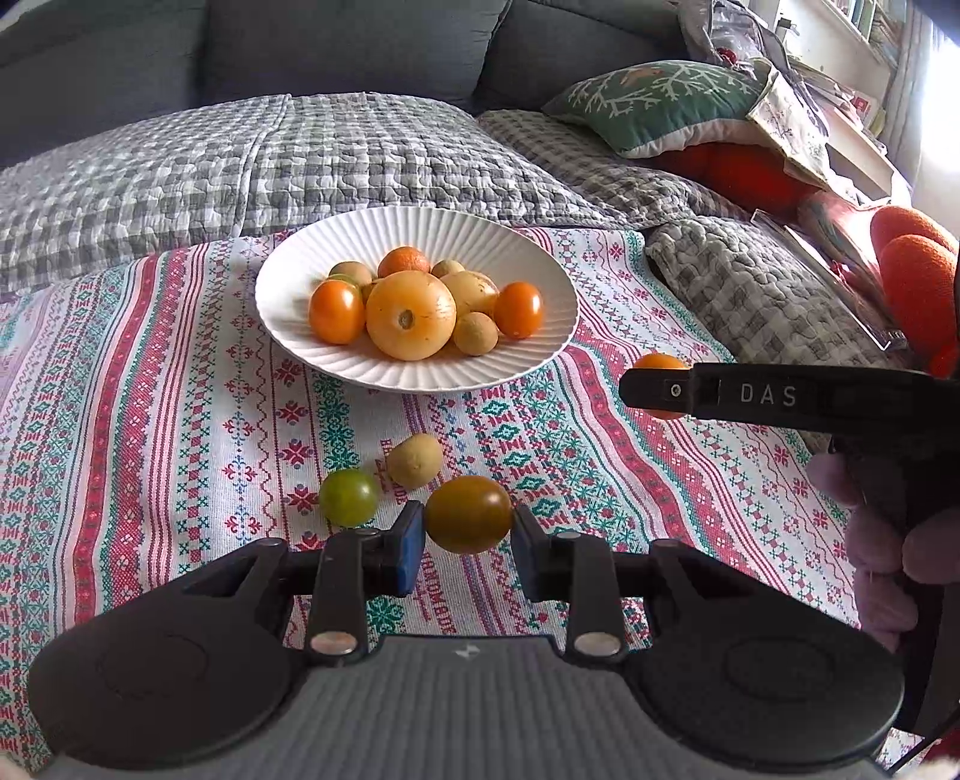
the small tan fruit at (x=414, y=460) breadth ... 30 mm
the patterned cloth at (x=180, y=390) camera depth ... 230 mm
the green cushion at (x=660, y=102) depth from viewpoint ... 446 mm
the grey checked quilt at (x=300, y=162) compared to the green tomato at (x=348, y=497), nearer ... the green tomato
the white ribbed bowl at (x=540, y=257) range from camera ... 321 mm
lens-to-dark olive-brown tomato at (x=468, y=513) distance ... 145 mm
